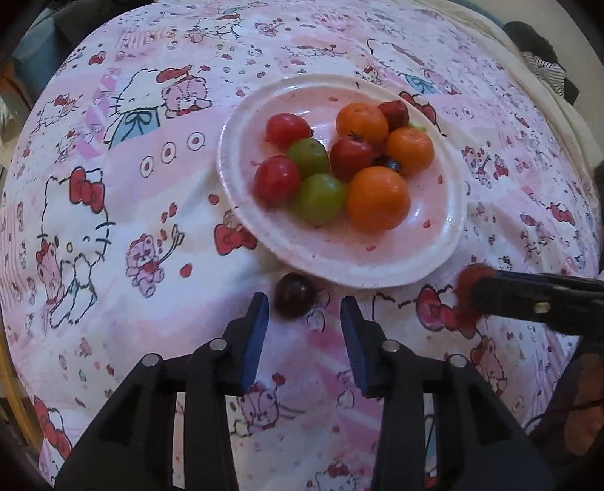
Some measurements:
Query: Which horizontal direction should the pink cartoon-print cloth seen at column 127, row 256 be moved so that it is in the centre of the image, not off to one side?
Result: Right.
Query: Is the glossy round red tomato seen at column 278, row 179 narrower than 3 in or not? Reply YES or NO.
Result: YES.
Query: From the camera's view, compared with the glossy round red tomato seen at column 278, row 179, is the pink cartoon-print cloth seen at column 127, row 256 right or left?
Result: Left.
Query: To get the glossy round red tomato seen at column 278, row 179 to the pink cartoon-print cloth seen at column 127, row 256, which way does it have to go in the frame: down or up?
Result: Down.
